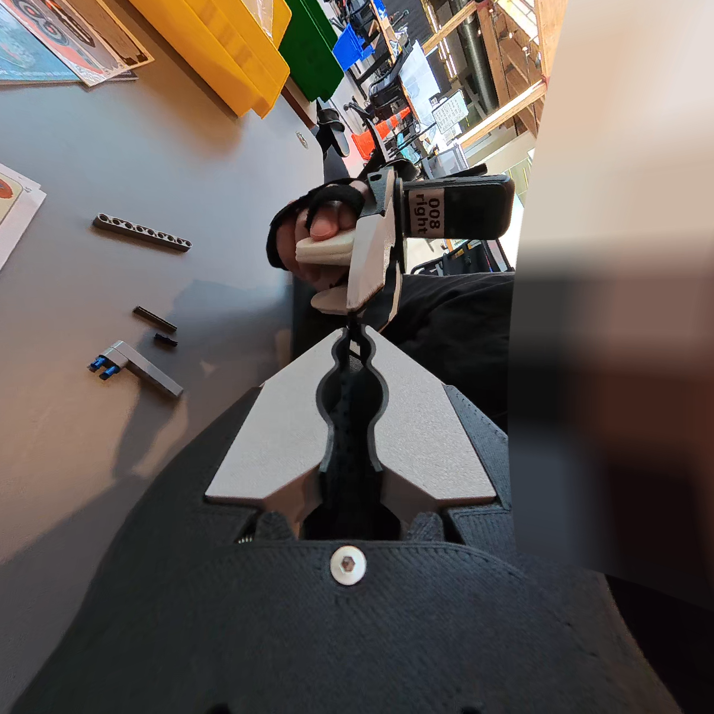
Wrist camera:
Query: Can you tell me whether pixel (402,597) or the grey table located at (116,162) is closer to the camera? Answer in a sentence.
Result: It's pixel (402,597).
Query: what is distance of pixel (265,499) to the camera
Measure in cm. Tell me briefly.
Result: Depth: 6.4 cm.
Query: Depth-wise, how much farther is pixel (8,545) than pixel (125,613) (cm)? Answer in a sentence.
Result: Pixel (8,545) is farther by 9.8 cm.
Query: Tell me how far into the scene pixel (3,635) sits, measured from the camera. Measure in cm. Tell me briefly.
Result: About 13.4 cm from the camera.
Query: how far away is pixel (422,375) from the camera in this shot
Measure in cm. Answer in a sentence.
Result: I'd estimate 10.1 cm.
Query: What's the straight distance from the grey table located at (116,162) over to pixel (3,635) (cm)? Tell me briefly.
Result: Roughly 32.0 cm.
Query: Where along the depth axis is pixel (91,520), counting from the camera (cm)? Tell me briefly.
Result: Approximately 16.9 cm.
Query: Estimate, in the real 3D scene, the distance from pixel (8,545) to pixel (91,520). Measure in cm. Tell me briefly.
Result: Around 3.1 cm, point to point.
